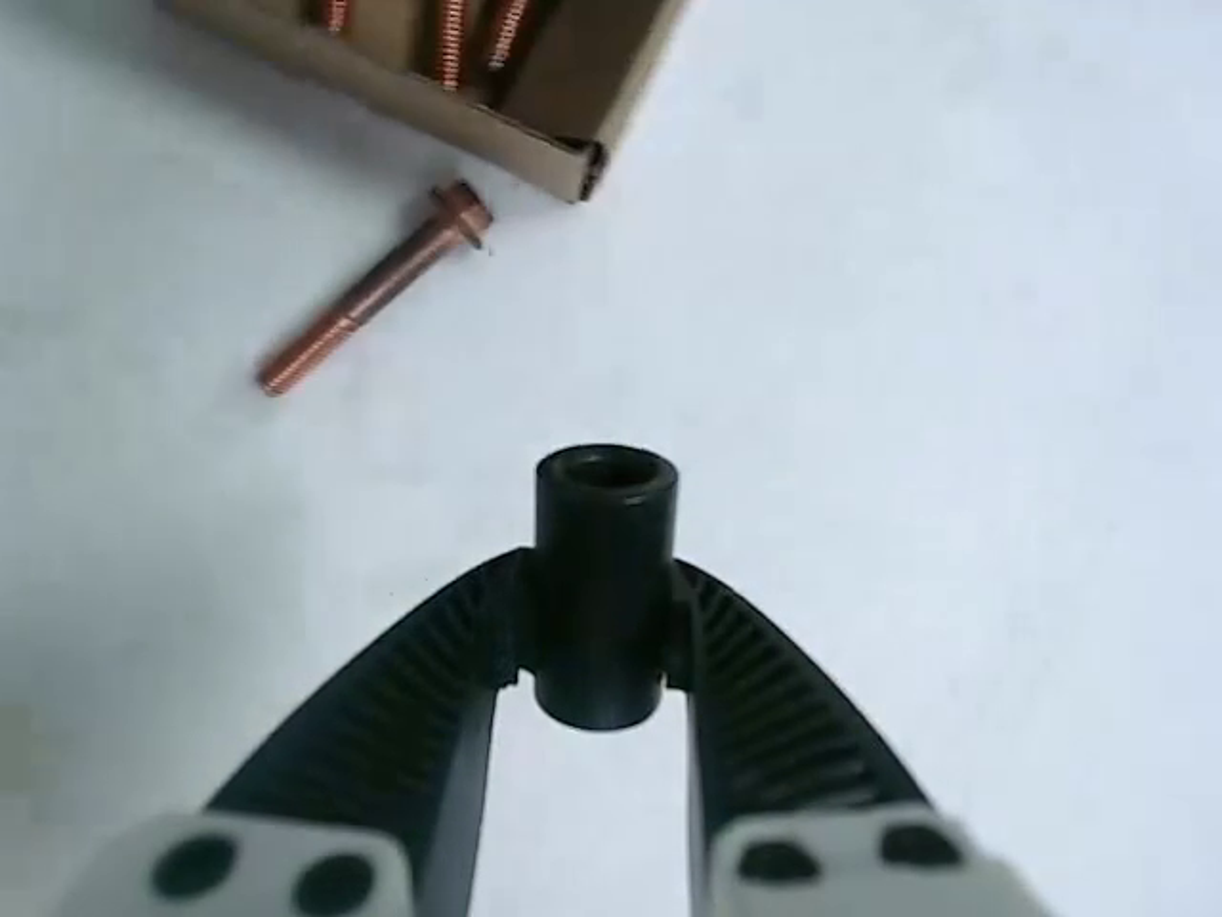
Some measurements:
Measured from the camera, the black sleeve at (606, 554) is 5 in away.
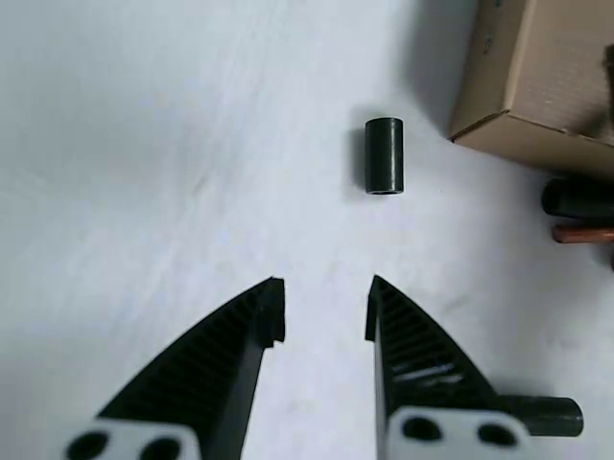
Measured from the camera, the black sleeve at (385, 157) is 8 in away.
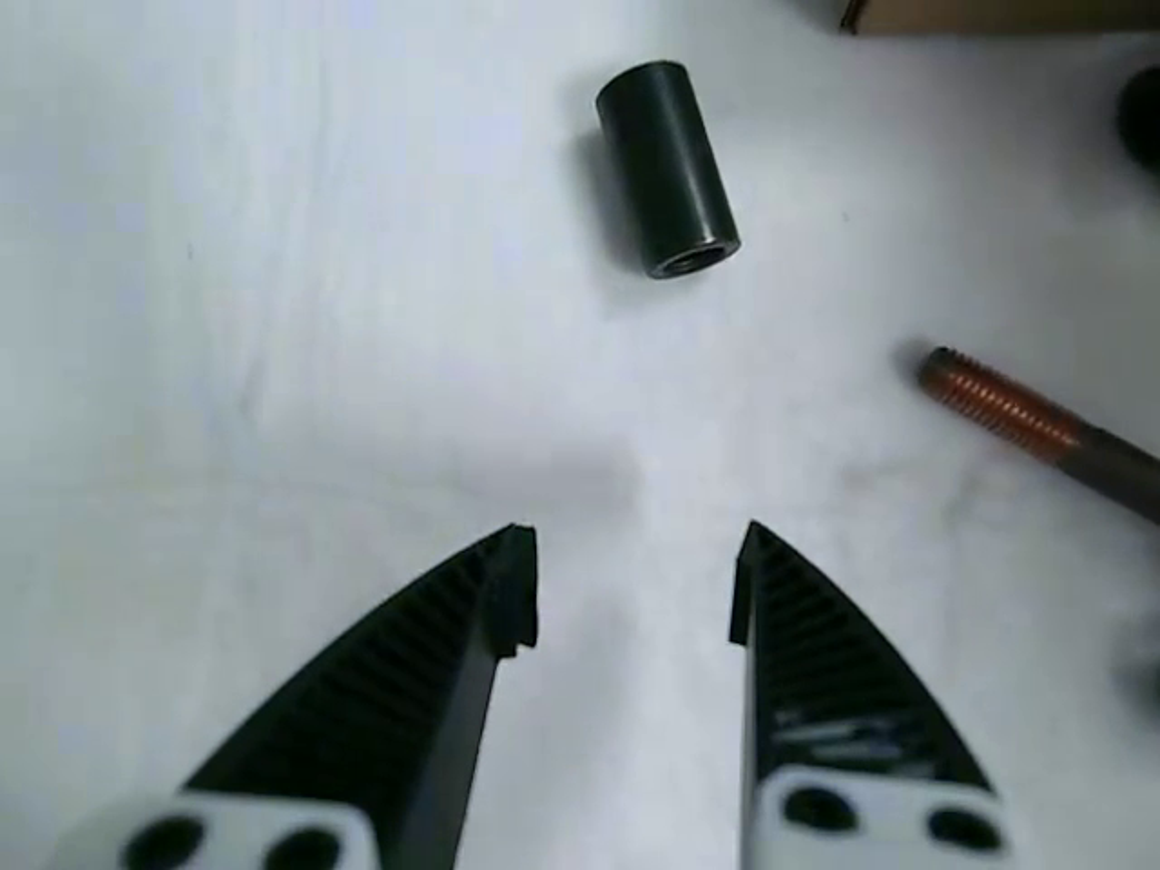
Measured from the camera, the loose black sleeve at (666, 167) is 6 in away.
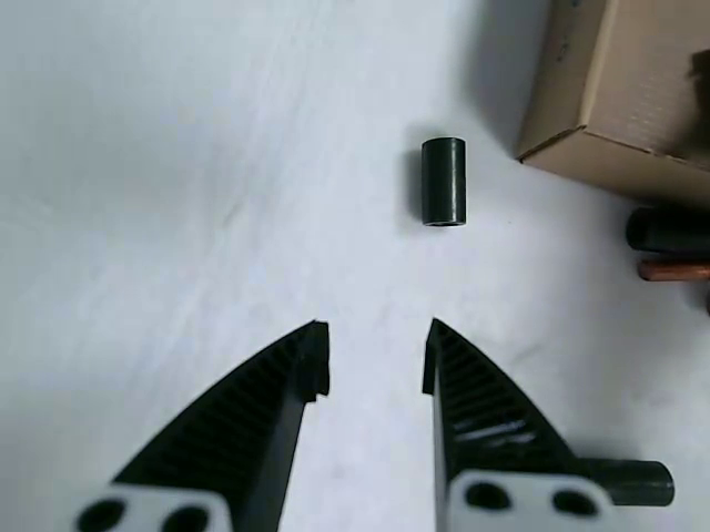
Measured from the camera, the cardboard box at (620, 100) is 10 in away.
